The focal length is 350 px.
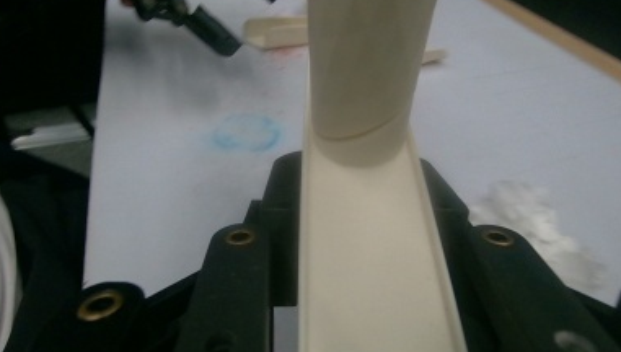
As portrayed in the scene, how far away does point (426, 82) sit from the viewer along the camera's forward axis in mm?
335

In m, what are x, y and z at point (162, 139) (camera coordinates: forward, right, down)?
(0.259, -0.108, -0.027)

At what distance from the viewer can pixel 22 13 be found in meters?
0.32

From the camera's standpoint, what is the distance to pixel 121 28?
14.39 inches

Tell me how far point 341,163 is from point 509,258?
44mm

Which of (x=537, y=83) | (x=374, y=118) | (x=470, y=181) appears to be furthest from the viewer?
(x=537, y=83)

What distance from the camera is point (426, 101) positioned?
31.2 cm

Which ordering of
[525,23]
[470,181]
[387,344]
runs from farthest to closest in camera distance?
[525,23] > [470,181] > [387,344]

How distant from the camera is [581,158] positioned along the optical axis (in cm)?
27.1

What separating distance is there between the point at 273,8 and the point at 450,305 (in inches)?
17.02

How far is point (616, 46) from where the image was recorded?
4.382 feet

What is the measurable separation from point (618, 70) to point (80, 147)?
4.512 feet

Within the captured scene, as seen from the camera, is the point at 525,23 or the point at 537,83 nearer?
the point at 537,83

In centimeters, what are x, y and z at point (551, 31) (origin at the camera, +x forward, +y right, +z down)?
(47.9, 33.7, -20.2)

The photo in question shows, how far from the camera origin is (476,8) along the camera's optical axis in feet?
1.56

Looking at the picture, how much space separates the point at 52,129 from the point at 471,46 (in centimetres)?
135.4

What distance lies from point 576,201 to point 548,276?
0.753 feet

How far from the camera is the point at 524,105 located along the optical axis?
0.32m

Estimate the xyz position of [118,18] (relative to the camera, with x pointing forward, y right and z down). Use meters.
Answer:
(0.379, -0.206, -0.169)

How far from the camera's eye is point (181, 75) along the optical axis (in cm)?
31.6

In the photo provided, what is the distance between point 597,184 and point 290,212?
0.27m

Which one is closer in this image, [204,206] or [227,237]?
[227,237]

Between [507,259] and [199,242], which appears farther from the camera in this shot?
[199,242]
